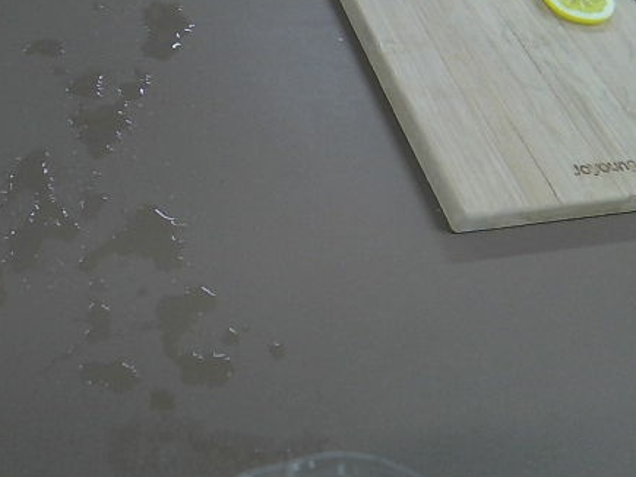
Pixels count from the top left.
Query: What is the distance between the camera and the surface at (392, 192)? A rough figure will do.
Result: Approximately 16 inches
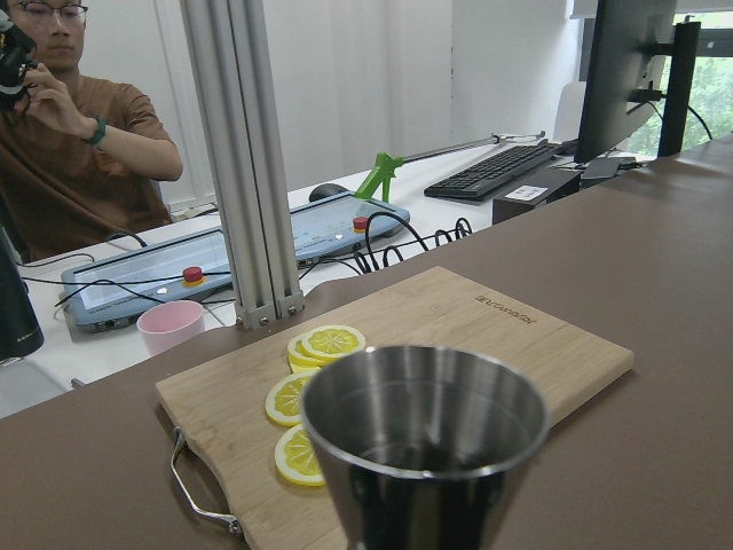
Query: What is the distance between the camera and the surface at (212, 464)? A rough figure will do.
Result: Approximately 14 inches
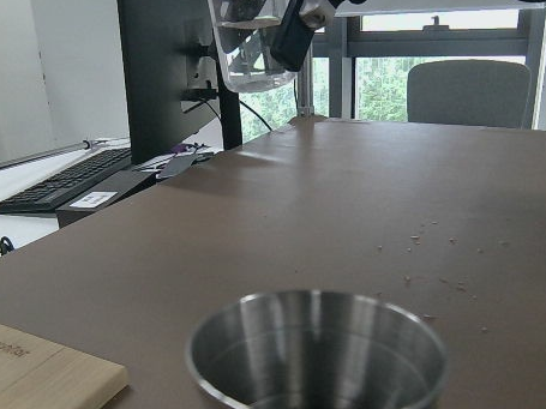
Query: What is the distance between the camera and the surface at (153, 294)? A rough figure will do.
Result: Approximately 22 inches
